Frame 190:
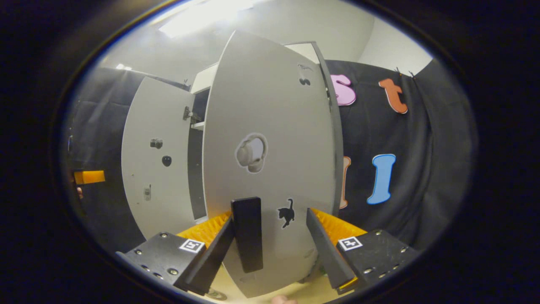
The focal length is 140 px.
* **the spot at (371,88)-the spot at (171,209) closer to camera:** spot at (171,209)
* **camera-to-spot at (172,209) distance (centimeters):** 33
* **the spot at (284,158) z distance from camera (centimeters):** 19
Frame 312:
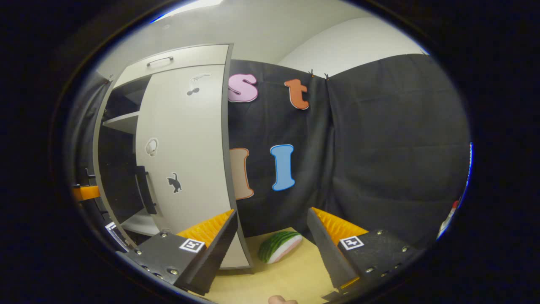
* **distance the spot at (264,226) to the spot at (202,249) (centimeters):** 82
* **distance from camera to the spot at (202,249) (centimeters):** 6
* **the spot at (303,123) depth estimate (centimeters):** 84
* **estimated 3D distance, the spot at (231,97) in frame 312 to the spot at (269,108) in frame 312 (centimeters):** 23
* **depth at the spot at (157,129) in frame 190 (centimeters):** 30
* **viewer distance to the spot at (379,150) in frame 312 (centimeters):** 62
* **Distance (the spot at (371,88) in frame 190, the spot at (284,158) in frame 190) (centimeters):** 79
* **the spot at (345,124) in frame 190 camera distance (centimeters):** 57
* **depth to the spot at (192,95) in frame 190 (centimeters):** 42
